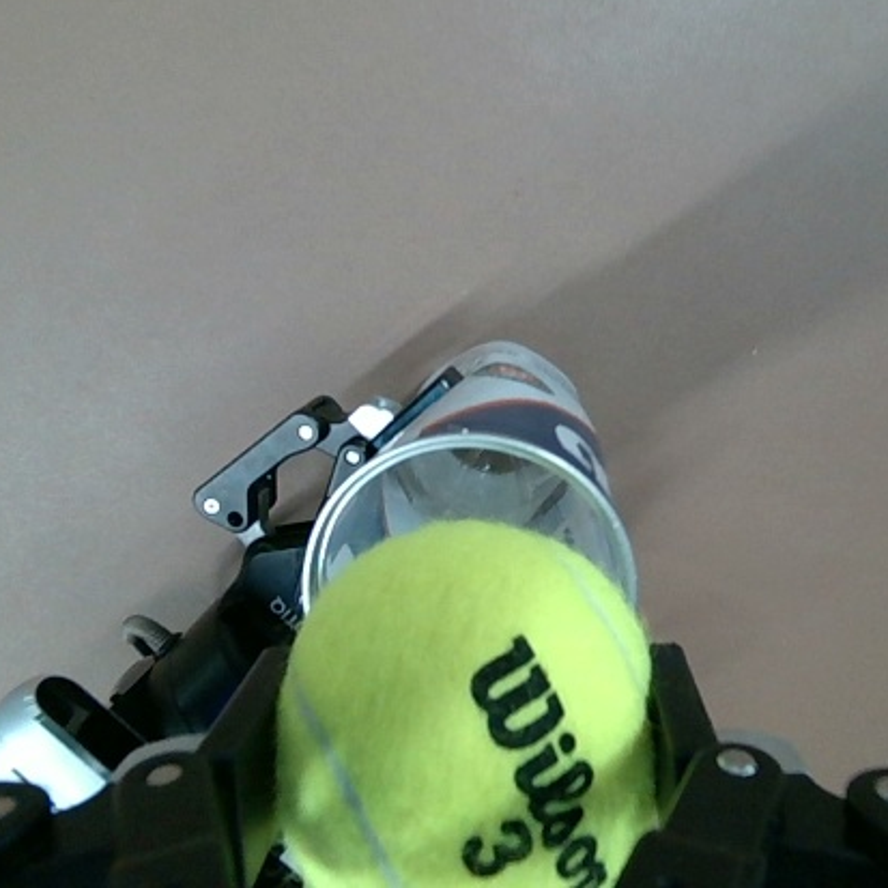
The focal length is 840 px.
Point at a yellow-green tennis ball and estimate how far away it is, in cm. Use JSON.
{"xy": [467, 736], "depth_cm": 12.3}
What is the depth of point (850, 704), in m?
0.433
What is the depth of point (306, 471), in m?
0.396
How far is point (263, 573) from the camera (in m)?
0.309
